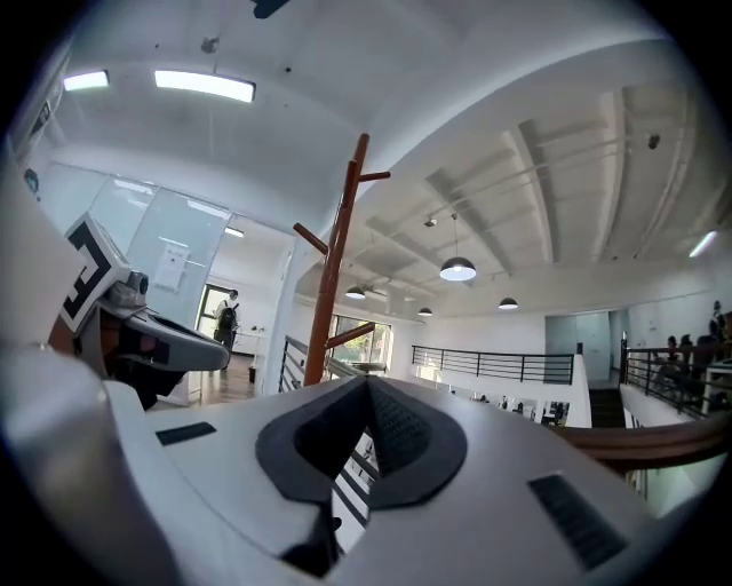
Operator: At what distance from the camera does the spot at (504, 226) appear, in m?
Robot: It's roughly 3.13 m from the lens.
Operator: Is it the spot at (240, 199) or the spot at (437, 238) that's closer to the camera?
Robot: Pretty sure it's the spot at (240, 199).
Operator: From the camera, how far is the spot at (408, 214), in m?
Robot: It's 3.43 m away.
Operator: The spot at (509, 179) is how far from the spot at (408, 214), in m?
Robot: 2.10 m
